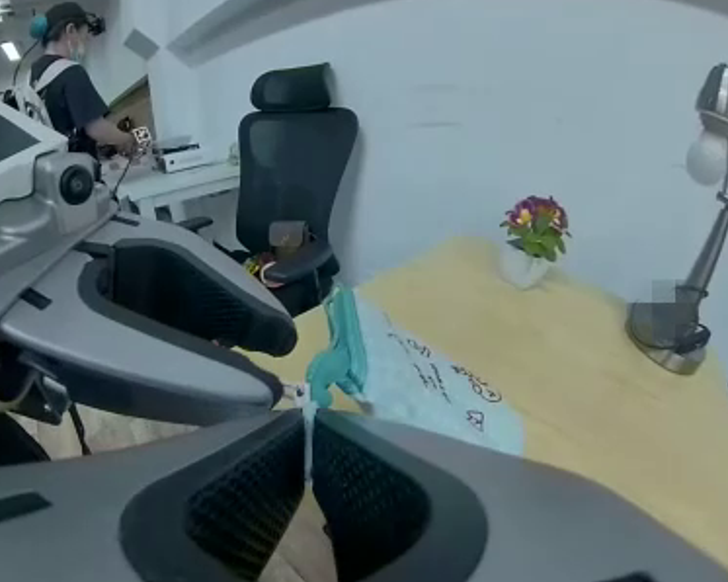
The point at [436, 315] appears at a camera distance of 424 mm.
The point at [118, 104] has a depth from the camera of 2526 mm.
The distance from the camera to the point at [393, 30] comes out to 680 mm.
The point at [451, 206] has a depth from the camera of 842 mm.
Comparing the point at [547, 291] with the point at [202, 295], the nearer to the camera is the point at [202, 295].
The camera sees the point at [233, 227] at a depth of 1287 mm.
